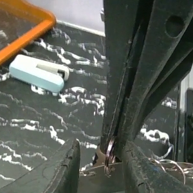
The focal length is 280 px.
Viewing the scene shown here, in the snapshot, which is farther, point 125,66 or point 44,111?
point 44,111

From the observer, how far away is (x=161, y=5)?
0.394 ft

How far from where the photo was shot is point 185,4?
11.6 centimetres

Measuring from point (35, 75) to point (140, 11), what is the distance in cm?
40.2

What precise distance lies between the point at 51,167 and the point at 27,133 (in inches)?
14.05

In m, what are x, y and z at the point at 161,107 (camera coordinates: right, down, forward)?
(0.128, 0.021, 0.540)

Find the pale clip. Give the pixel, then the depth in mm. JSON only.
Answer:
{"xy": [37, 73], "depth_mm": 512}

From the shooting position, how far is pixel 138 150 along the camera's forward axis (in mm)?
121

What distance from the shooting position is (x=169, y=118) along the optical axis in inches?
20.51

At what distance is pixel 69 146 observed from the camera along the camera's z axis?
130 millimetres

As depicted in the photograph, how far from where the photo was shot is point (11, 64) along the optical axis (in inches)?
20.40

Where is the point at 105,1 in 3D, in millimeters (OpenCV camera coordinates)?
(4, -44, 130)

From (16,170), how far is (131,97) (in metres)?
0.302

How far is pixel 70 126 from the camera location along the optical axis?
468mm

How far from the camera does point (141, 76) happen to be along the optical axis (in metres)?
0.137

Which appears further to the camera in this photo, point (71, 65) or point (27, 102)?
point (71, 65)

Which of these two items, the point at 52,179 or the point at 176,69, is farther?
the point at 176,69

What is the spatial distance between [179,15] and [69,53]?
509 mm
